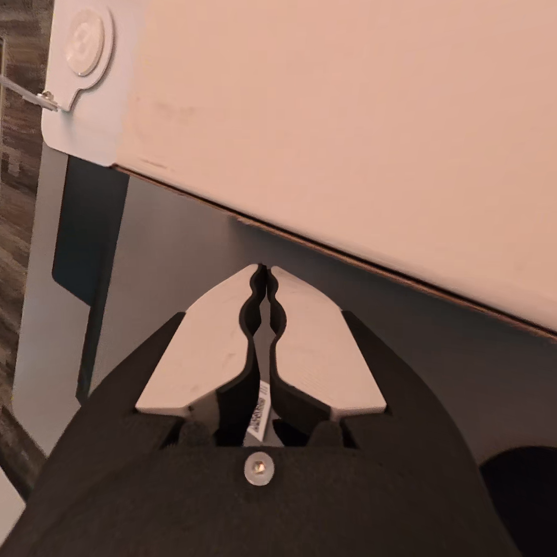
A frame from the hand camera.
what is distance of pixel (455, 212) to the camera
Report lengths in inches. 3.0
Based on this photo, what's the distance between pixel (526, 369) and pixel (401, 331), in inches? 2.6
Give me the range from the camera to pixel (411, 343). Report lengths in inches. 6.9
